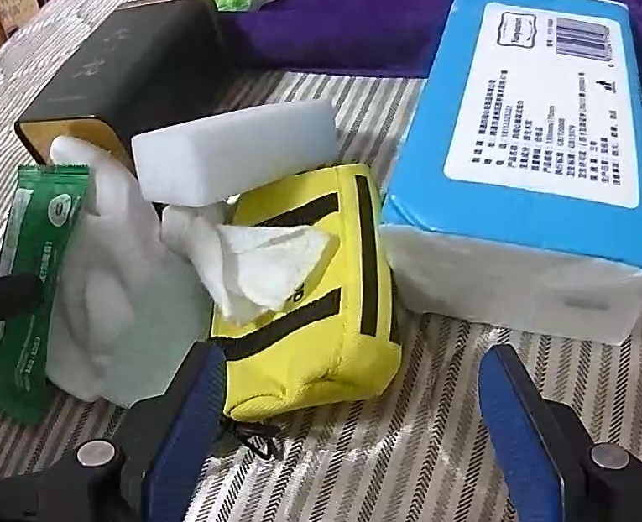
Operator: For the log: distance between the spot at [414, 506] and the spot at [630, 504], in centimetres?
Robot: 11.1 cm
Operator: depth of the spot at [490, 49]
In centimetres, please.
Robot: 18.8 cm
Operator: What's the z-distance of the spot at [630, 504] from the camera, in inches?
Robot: 2.4 in
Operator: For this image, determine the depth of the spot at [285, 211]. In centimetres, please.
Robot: 20.6 cm
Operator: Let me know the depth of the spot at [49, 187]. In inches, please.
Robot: 8.5 in
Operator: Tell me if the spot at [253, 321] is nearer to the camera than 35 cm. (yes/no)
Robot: yes
